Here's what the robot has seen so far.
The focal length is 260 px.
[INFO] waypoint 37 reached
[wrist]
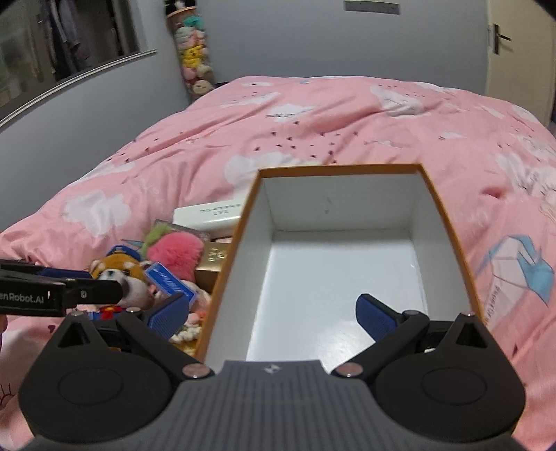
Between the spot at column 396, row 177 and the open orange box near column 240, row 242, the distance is 21.2cm.
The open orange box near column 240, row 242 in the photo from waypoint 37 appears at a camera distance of 27.3cm.
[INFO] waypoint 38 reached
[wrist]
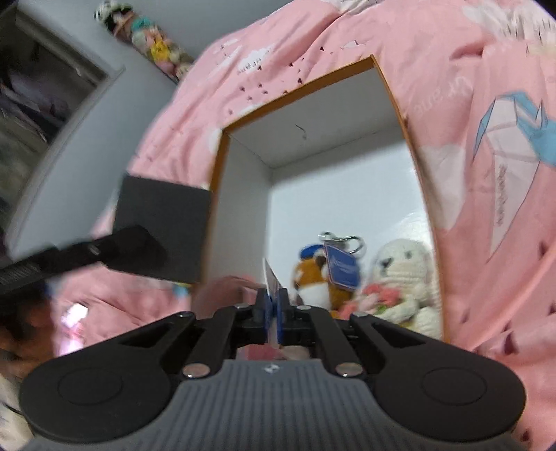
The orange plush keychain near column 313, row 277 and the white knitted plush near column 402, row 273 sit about 8.2cm from each other.
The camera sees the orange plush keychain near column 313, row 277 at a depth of 23.2cm.
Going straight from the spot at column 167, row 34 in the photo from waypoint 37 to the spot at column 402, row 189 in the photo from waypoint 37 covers 233.7cm.
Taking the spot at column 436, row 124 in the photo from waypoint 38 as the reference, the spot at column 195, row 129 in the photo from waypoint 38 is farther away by 31.7cm.
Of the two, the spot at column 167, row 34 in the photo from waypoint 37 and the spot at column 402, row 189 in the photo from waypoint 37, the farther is the spot at column 167, row 34 in the photo from waypoint 37.
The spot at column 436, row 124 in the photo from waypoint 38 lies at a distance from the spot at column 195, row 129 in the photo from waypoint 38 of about 48.5cm.
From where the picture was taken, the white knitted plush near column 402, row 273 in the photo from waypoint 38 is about 18.4cm away.
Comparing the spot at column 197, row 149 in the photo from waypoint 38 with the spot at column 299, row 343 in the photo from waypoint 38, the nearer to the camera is the spot at column 299, row 343 in the photo from waypoint 38.
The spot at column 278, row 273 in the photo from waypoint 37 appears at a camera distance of 35.1cm.
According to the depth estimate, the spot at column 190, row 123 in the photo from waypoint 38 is 64.4cm from the camera.
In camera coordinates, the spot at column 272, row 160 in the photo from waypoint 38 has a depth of 38.4cm.
